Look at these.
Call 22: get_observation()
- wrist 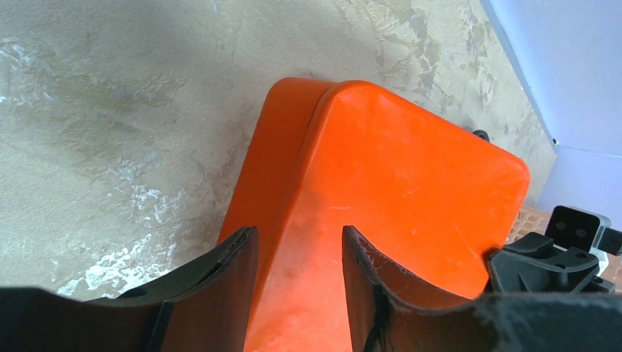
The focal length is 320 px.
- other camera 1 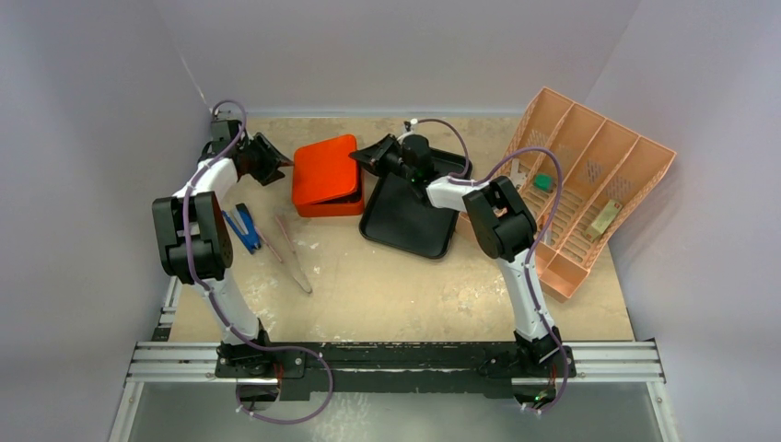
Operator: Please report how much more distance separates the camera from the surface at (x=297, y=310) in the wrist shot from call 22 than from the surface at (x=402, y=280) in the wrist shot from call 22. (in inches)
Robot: 3.6
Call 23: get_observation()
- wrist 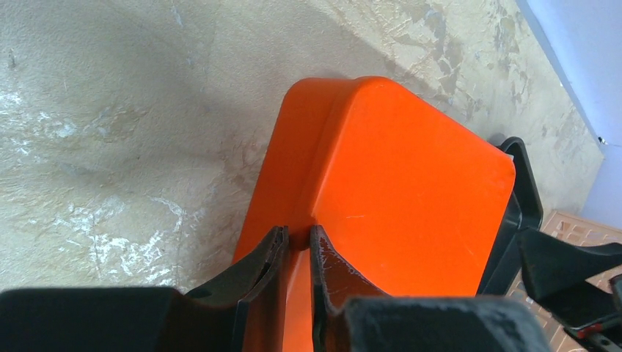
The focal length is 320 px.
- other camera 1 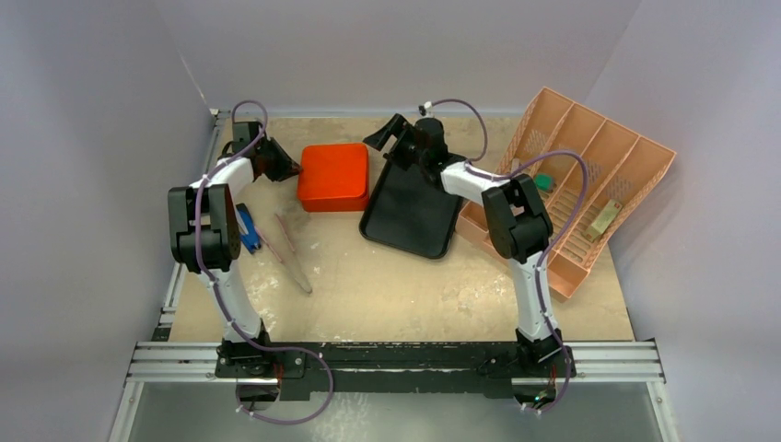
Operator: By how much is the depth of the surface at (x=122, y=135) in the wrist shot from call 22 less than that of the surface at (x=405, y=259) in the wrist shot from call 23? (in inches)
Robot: 1.2
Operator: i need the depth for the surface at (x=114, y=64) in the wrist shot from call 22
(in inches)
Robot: 6.1
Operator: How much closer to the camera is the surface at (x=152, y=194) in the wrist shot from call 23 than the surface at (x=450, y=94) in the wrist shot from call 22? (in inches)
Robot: 8.1
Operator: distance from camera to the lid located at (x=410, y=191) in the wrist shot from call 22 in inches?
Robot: 7.3
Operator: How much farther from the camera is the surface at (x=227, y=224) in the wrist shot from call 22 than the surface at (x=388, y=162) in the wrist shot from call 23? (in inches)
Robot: 1.9
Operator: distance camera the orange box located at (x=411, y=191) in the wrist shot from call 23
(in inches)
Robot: 7.2
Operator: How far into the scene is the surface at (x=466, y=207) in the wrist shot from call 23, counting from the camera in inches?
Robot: 8.6
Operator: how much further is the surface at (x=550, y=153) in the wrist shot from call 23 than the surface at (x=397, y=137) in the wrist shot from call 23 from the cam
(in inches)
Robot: 12.8
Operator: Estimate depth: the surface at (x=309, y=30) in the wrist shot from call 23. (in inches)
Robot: 7.4
